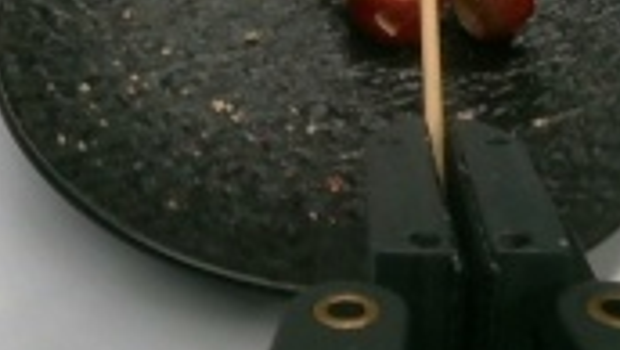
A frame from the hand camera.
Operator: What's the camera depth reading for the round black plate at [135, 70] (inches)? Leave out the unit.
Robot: 9.1
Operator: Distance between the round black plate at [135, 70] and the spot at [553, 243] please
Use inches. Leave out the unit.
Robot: 6.9
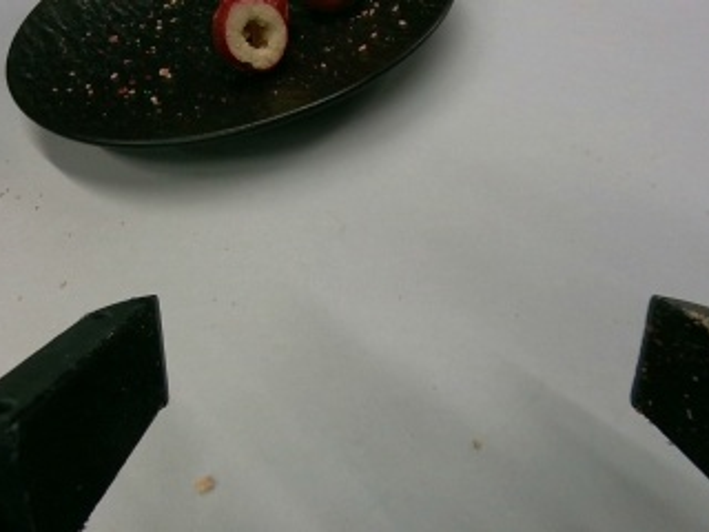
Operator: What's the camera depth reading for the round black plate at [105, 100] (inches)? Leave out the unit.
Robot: 7.8
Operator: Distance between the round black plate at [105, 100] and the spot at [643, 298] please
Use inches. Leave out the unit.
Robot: 8.2
